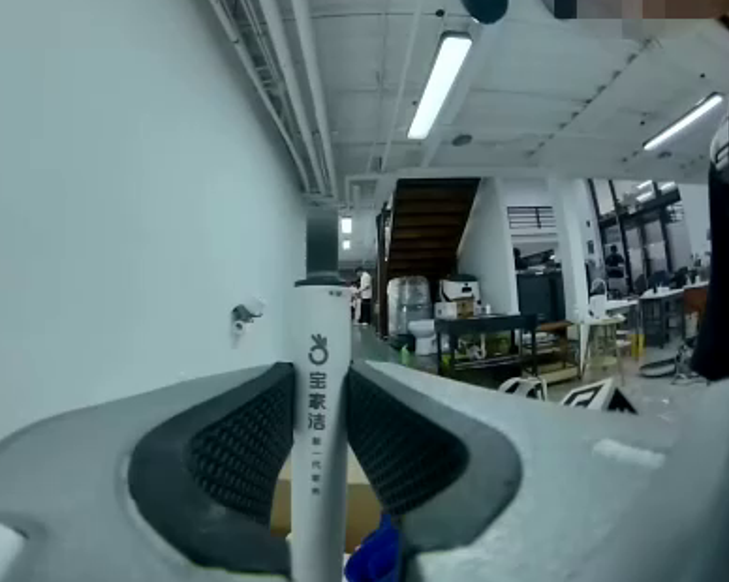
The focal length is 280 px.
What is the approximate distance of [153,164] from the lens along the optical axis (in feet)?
2.545

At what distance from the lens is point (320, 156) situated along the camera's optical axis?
2.732m

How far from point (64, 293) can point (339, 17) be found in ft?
6.823

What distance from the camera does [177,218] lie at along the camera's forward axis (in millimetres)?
976

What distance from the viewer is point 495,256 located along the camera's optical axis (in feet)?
12.239

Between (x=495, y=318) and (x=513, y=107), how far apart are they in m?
2.159

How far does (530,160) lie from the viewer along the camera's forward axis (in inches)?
135.16

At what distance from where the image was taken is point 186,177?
3.308 feet

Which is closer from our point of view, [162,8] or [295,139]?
[162,8]

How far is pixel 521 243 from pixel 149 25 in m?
4.748

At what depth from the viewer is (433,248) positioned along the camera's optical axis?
4.536 m

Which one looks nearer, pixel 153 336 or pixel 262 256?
pixel 153 336

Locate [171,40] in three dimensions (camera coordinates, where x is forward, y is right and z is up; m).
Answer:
(0.702, -0.774, 1.000)

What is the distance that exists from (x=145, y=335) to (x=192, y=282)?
0.365 m

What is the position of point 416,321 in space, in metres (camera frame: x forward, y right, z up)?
(4.126, 0.729, -0.446)

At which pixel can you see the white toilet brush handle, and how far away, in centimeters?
(318,331), 11.0 centimeters

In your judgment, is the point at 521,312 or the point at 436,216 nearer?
the point at 521,312

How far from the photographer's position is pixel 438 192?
3.900 m
